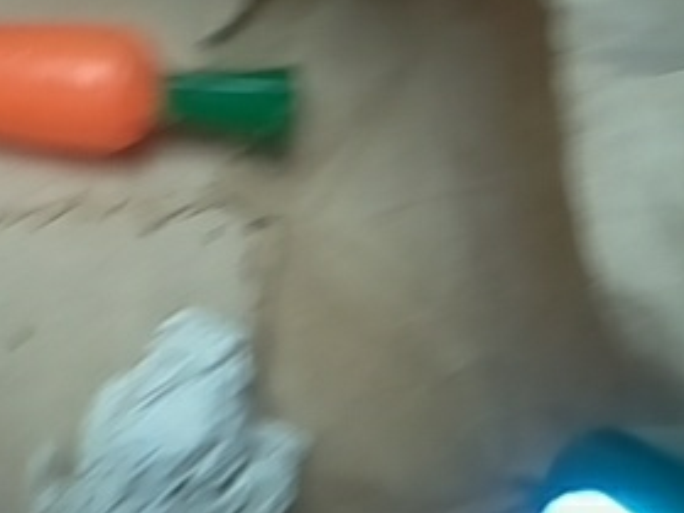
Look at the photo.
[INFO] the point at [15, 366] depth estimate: 18.0 centimeters
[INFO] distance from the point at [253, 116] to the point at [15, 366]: 8.0 centimeters
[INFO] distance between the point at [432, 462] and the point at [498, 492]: 1.8 centimeters
